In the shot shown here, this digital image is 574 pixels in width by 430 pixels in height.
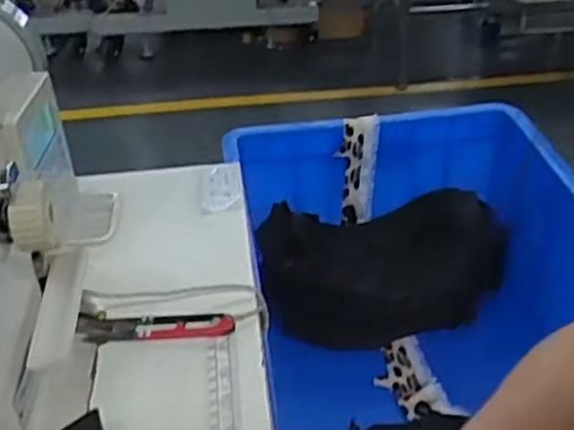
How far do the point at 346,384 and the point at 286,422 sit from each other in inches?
3.83

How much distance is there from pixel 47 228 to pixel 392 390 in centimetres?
49.2

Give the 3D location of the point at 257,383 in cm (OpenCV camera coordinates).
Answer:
(-2.0, 11.2, 49.5)

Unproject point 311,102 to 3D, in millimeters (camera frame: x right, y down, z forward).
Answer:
(98, -447, 2937)

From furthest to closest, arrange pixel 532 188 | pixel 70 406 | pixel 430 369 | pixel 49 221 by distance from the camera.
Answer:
1. pixel 532 188
2. pixel 430 369
3. pixel 70 406
4. pixel 49 221

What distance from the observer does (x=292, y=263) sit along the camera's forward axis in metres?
0.84

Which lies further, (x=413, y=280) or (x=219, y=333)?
(x=413, y=280)

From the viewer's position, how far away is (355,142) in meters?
0.93

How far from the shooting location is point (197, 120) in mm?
2845

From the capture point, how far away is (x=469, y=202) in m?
0.91

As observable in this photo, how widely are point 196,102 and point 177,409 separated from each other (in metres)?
2.35

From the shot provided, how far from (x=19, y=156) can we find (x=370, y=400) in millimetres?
477

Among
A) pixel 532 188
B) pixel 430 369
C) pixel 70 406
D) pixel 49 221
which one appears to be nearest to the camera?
pixel 49 221

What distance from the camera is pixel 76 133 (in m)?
2.75

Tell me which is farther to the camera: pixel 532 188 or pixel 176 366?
pixel 532 188

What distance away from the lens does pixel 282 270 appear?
832mm

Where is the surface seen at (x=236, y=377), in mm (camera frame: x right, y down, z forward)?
(-34, 109, 499)

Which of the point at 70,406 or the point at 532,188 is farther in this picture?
the point at 532,188

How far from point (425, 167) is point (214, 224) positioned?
1.334ft

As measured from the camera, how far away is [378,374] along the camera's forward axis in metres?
0.83

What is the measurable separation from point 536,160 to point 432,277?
9.59 inches

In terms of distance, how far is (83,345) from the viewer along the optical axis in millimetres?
531

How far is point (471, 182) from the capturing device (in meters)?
1.00
